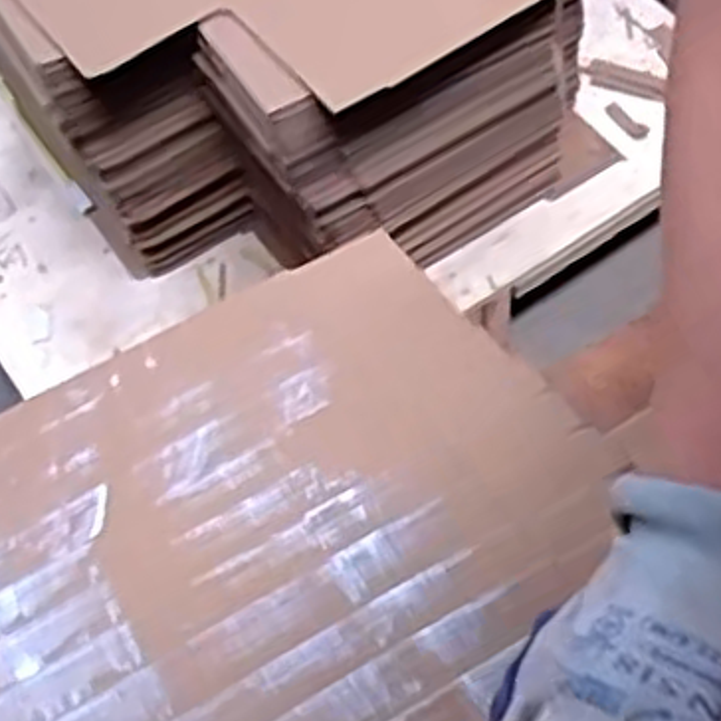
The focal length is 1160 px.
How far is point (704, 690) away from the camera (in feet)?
1.012

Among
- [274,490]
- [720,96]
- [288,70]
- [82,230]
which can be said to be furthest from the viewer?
[82,230]

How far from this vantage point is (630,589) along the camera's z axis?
0.338 m

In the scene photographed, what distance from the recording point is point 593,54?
1.638m

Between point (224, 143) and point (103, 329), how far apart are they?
0.888ft

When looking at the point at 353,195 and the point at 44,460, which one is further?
the point at 353,195

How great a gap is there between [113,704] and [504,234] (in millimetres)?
1038

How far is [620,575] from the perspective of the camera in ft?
1.133

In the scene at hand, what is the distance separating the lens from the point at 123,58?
1156mm

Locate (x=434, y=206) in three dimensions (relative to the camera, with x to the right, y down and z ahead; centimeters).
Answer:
(8.7, -17.6, 134.9)

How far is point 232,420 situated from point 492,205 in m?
0.892

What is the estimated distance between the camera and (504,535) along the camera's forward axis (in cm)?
51.4

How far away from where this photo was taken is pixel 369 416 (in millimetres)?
570

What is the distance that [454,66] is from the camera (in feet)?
3.793

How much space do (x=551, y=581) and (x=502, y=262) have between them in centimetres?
96.0

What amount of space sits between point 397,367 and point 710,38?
254 millimetres

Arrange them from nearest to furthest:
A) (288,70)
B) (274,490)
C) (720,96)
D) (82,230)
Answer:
1. (720,96)
2. (274,490)
3. (288,70)
4. (82,230)

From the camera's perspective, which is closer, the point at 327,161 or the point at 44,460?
the point at 44,460

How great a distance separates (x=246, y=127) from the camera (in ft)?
3.780

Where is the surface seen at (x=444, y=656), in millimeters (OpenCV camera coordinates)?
(35, 123, 477)

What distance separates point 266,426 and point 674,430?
0.848 feet

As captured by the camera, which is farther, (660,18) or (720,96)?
(660,18)

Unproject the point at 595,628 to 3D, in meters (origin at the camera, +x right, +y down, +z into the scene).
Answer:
(0.068, 0.078, 0.332)
